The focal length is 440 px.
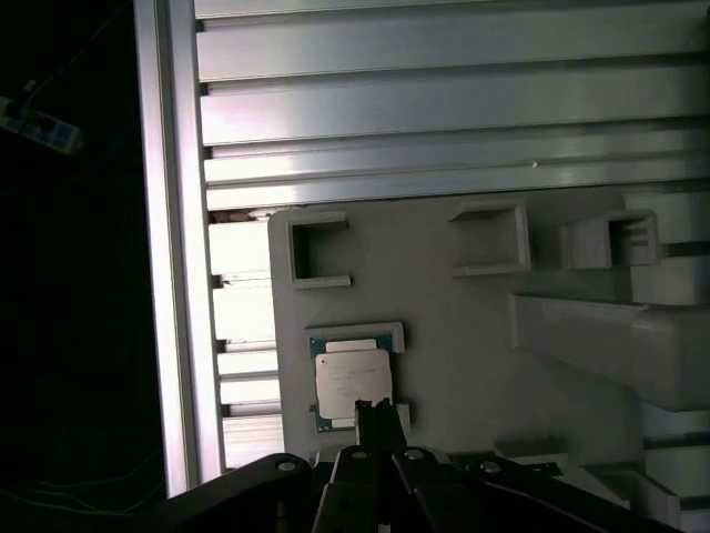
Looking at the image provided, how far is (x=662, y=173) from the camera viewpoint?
271 millimetres

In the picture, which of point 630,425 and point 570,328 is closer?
point 570,328

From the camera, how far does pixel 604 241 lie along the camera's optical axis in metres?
0.23

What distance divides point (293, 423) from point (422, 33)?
0.25 meters

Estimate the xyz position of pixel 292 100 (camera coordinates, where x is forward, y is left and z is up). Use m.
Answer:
(0.271, 0.037, 0.108)

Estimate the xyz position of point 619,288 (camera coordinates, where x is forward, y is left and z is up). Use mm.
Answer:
(267, -163, -8)

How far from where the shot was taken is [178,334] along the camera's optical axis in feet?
0.89

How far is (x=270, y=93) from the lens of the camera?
0.27m

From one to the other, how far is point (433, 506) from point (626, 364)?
0.10 m

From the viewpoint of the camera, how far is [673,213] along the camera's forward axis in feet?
0.89

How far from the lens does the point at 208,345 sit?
270mm

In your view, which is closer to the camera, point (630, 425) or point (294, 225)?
point (294, 225)

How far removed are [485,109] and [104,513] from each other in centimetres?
129.9

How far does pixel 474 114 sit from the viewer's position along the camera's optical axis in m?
0.27

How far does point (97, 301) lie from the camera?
3.574 feet

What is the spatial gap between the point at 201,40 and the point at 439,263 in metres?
0.20

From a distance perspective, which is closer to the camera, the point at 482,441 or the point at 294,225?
the point at 294,225

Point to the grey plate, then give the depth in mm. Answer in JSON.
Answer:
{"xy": [466, 344], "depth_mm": 264}
